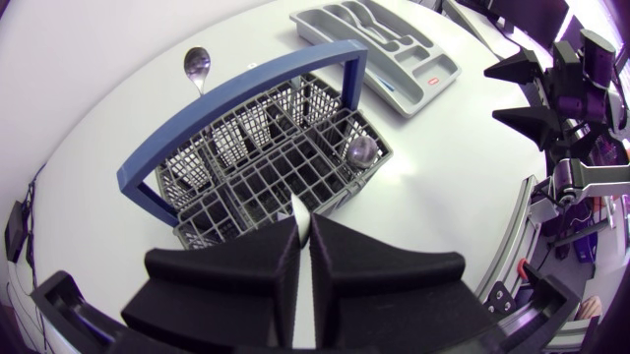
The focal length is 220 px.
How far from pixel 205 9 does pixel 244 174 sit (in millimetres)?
554

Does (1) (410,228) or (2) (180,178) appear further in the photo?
(1) (410,228)

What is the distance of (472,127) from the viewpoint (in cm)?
38.9

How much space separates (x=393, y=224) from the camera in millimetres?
301

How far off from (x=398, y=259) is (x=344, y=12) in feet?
1.988

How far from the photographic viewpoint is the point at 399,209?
31.0 cm

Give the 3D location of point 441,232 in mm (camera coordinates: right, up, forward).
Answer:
(215, -114, 294)

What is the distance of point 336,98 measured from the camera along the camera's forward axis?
241mm

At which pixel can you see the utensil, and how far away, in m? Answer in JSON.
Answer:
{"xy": [300, 218], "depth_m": 0.096}

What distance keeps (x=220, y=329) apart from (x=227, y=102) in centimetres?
11.4

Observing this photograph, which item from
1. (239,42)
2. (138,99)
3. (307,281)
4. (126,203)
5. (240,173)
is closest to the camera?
(240,173)

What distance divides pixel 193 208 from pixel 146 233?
192 millimetres

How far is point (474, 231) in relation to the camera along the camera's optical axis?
0.958 ft

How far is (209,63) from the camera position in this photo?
0.187 metres

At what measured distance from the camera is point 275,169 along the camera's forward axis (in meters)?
0.214

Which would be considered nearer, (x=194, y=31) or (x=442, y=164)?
(x=442, y=164)

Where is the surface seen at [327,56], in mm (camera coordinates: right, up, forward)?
(15, 71, 140)

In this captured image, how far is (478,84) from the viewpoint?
0.462m
